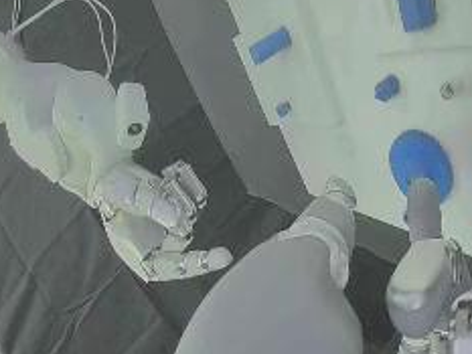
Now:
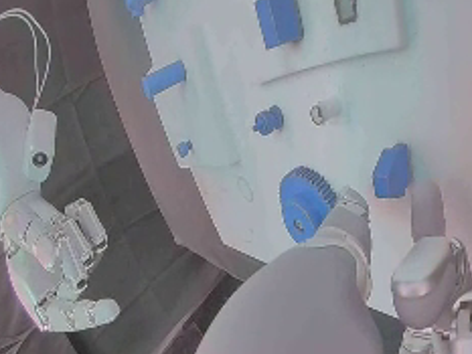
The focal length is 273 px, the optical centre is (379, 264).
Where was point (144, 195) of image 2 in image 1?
[210, 151]
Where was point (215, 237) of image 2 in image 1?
[300, 187]
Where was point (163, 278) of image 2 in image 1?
[230, 227]
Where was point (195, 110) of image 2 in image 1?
[298, 73]
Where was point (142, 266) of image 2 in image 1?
[210, 217]
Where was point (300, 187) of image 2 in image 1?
[414, 148]
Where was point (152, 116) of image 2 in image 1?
[239, 77]
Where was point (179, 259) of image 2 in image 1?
[245, 207]
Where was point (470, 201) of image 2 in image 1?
out of view
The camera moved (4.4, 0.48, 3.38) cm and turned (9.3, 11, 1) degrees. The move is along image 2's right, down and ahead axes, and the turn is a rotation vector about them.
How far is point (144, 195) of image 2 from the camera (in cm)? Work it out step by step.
Same point in image 1: (210, 151)
Lens distortion: too large to triangulate
Estimated depth ≈ 84.2 cm
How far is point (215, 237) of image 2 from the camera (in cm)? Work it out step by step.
Same point in image 1: (300, 187)
Lens distortion: too large to triangulate
Estimated depth ≈ 38.8 cm
